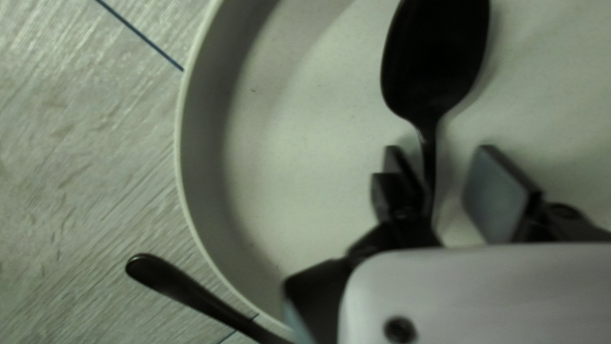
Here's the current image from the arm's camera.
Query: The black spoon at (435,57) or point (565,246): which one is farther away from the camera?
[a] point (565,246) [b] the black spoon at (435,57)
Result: b
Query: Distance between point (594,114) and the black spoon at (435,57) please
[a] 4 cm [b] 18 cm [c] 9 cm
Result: c
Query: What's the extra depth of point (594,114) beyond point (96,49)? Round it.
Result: 2 cm
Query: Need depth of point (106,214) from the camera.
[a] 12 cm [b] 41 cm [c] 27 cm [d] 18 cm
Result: d
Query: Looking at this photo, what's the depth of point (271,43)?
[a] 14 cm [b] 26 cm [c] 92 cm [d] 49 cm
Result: a
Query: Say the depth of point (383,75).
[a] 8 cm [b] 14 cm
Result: b
